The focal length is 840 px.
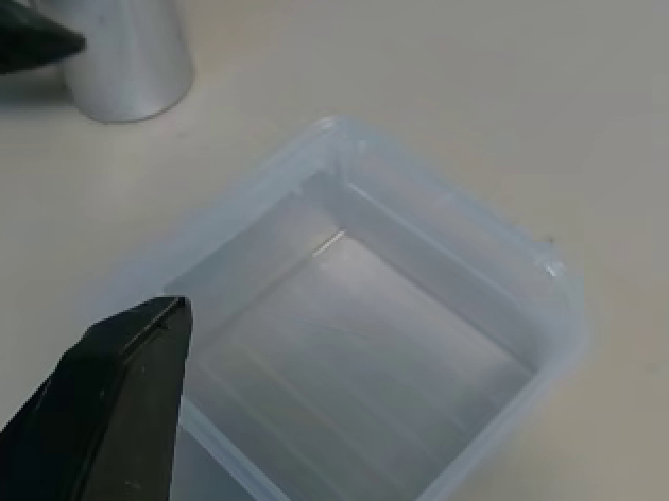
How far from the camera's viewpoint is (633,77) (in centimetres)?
34.1

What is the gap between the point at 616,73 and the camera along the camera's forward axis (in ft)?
1.129

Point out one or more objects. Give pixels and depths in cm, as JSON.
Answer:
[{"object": "box", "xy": [362, 364], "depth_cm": 26.9}]

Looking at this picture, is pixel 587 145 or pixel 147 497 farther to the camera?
pixel 587 145

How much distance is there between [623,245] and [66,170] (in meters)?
0.216

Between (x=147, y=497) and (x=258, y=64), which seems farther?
(x=258, y=64)

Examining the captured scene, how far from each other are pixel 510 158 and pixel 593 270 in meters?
0.060

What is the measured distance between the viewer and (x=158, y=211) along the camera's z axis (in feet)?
1.045

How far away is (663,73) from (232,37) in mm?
189

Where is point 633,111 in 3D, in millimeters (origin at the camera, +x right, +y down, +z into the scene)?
(119, -55, 329)

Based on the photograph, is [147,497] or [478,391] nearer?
[147,497]

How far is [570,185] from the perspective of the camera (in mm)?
307

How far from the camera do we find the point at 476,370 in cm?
26.2

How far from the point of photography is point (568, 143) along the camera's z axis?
321 millimetres

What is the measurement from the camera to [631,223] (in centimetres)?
29.3

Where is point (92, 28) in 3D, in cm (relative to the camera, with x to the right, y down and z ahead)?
(-9.2, -8.4, 32.4)

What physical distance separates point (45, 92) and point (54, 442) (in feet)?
1.035

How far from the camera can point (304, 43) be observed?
0.379m
